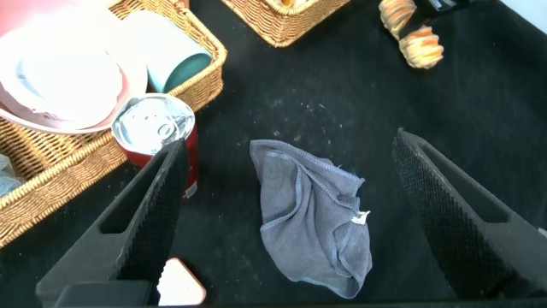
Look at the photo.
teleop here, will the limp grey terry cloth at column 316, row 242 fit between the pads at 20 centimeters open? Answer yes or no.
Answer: Yes
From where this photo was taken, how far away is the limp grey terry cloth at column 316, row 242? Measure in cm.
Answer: ~30.2 centimeters
